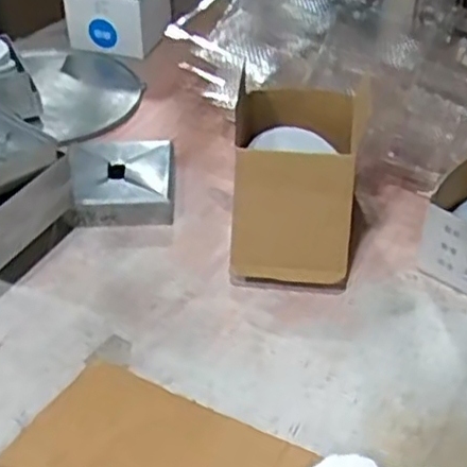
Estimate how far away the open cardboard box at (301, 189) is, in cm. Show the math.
Edge pixels: (303, 87), (278, 283)
Real size ≈ 22.8 cm
Size in pixels = √((303 − 278)² + (283 − 87)²) = 198 px
Focal length ≈ 740 px
Depth = focal length × real size ÷ size in pixels = 740 × 22.8 ÷ 198 = 85.2 cm
